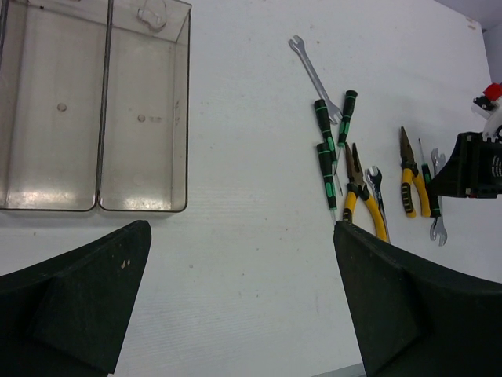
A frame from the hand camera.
Q1. If the green-handled screwdriver seen at (351, 94) were slid sideways to the farther side edge of the photo, which edge would it reach, right or left?
A1. left

Q2. Would a sideways shift to the camera's left take the gripper toward or away from the green-handled screwdriver seen at (351, 94)?
A2. away from

